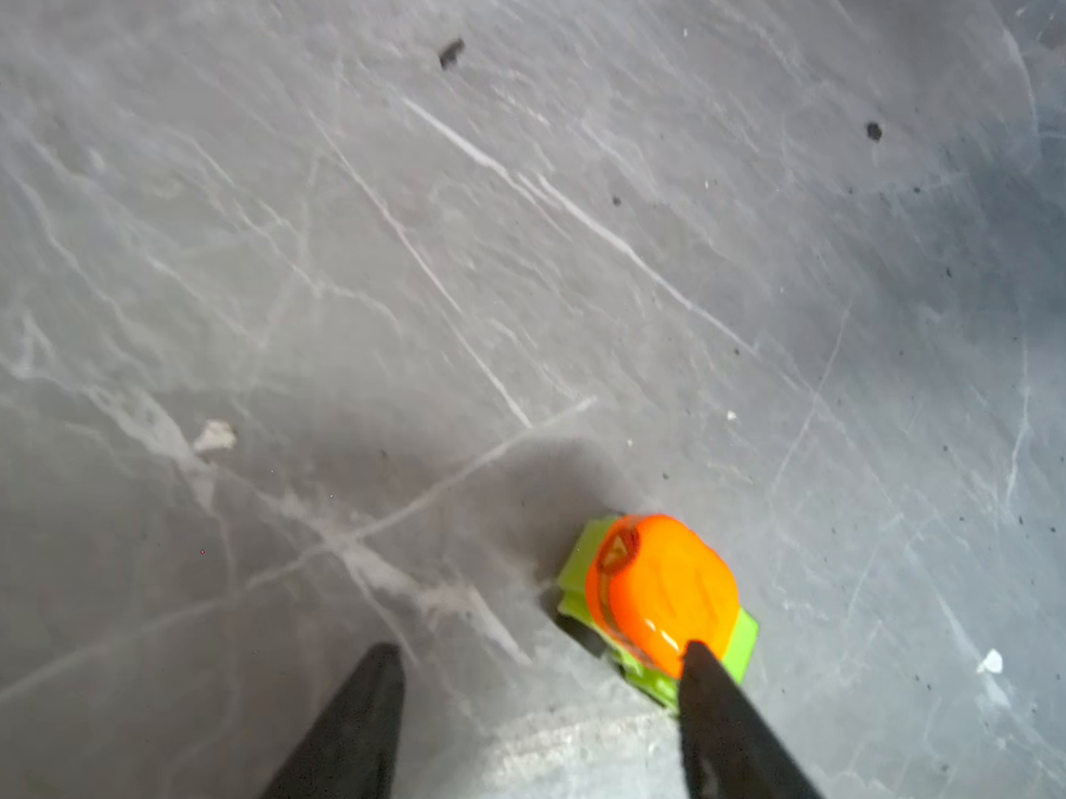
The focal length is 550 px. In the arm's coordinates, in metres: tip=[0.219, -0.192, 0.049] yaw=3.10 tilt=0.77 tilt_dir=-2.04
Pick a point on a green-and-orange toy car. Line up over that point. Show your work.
Green-and-orange toy car: at (648, 585)
Spot straight below the gripper: (473, 627)
Offset right in the picture ≈ 0.027 m
Offset up in the picture ≈ 0.011 m
Picture right, in the arm's axes = (cos(yaw), sin(yaw)) = (cos(3.10), sin(3.10)) = (-0.999, 0.042)
Picture up, in the arm's axes = (-sin(yaw), cos(yaw)) = (-0.042, -0.999)
Move = offset right × picture right + offset up × picture up = 0.027 × (-0.999, 0.042) + 0.011 × (-0.042, -0.999) = (-0.027, -0.010) m
New position = tip + move = (0.219, -0.192) + (-0.027, -0.010) = (0.192, -0.202) m
Length of the move = √((-0.027)² + (-0.010)²) = 0.029 m
Lined up before the move (within 0.02 m)? 0.029 ≥ 0.02, so no
